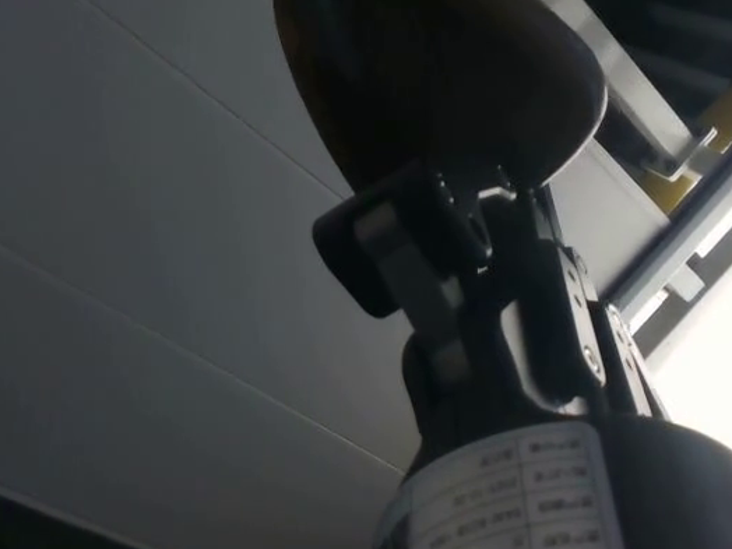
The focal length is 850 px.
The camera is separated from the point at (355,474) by 1.765 metres.
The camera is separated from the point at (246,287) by 1.520 metres.
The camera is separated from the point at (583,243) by 1.822 metres.
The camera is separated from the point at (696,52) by 2.748 metres.
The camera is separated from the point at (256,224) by 1.479 metres.
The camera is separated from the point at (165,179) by 1.400 metres.
